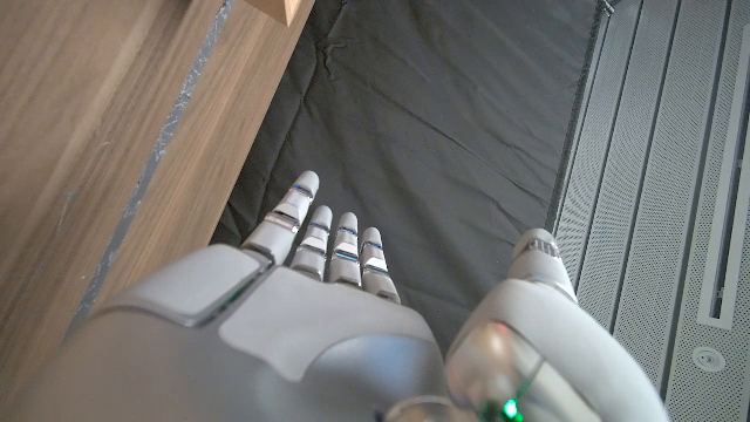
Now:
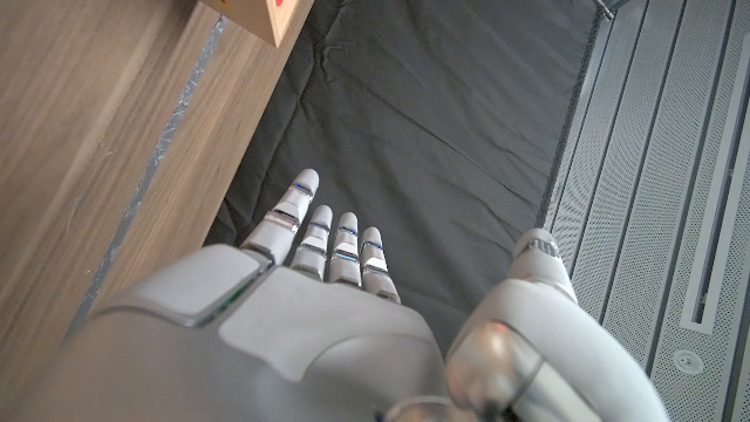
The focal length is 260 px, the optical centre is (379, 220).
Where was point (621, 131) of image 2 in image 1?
[623, 127]
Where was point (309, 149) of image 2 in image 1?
[314, 149]
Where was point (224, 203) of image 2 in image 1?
[227, 206]
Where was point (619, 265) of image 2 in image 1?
[628, 263]
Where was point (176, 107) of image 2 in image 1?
[178, 97]
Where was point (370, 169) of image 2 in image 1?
[377, 168]
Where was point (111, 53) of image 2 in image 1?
[108, 27]
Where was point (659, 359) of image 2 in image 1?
[677, 357]
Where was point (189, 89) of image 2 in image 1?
[192, 79]
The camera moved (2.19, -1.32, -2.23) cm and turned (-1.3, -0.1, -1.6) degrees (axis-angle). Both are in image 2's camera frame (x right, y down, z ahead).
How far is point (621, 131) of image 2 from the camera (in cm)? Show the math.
Same point in image 1: (623, 127)
Lens distortion: small, but non-square pixels can throw off triangulation
Estimated depth ~ 146.7 cm
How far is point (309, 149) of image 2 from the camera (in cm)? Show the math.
Same point in image 1: (314, 149)
Lens distortion: small
Without the rotation = (314, 149) rotated by (1.3, 0.1, 1.6) degrees = (316, 141)
Disparity in y = 141 - 149 = -8 px, too small to triangulate
Estimated depth ~ 60.3 cm
